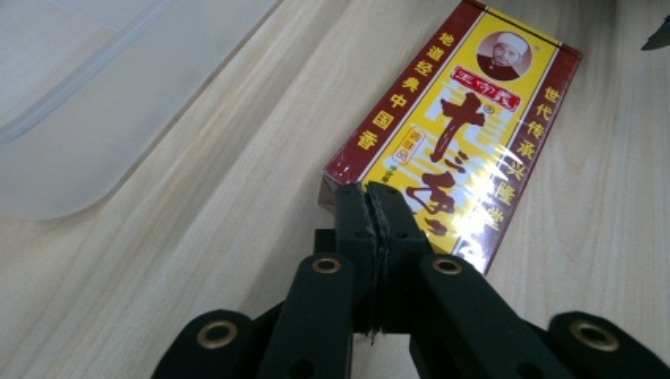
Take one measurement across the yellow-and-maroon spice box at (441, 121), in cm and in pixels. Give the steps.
Physical size: about 5.7 cm
Edge pixels: (384, 96), (534, 163)
Size in pixels = sqrt((534 - 384)^2 + (163 - 96)^2) = 164 px
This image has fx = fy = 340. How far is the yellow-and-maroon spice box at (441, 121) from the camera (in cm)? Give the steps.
Depth = focal length * physical size / size in pixels = 340 * 5.7 / 164 = 11.8 cm
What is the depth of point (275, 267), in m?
0.117
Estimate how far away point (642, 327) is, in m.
0.122
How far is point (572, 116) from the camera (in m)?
0.166
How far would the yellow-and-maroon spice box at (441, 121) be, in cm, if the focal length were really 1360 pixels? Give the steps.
Depth = focal length * physical size / size in pixels = 1360 * 5.7 / 164 = 47.3 cm
